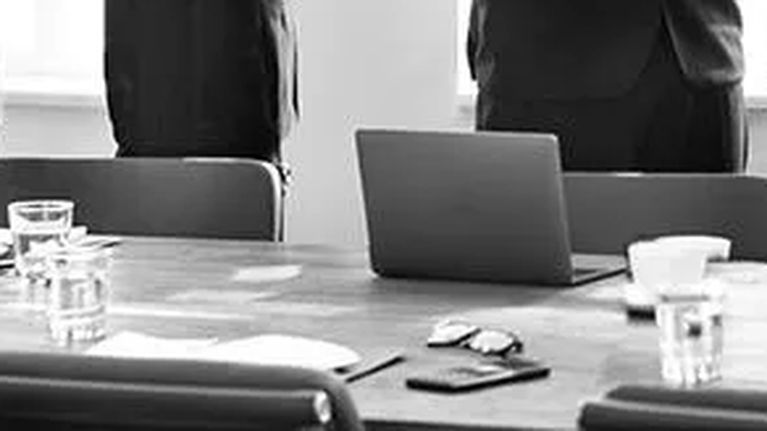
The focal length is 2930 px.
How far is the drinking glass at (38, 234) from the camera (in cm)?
391.2
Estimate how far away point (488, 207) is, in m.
3.932
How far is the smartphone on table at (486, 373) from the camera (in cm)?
323.0
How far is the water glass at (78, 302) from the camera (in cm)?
356.4
